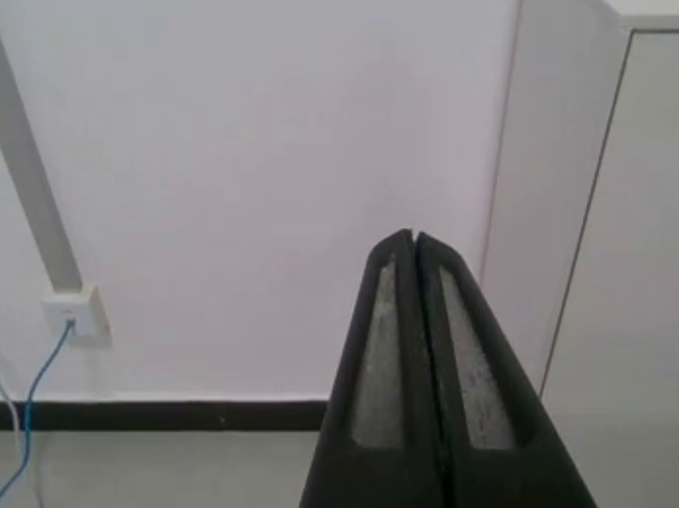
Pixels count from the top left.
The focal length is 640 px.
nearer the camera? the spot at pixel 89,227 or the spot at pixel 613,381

the spot at pixel 613,381

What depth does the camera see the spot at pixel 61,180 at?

0.907 m

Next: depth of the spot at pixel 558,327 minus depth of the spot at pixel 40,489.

-0.487 m

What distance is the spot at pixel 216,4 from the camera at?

0.768 m

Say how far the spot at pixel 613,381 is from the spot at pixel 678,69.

0.356 m

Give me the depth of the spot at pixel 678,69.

0.479 m

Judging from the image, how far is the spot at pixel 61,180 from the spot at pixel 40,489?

0.584 m

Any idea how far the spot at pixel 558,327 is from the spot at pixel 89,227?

0.678 m

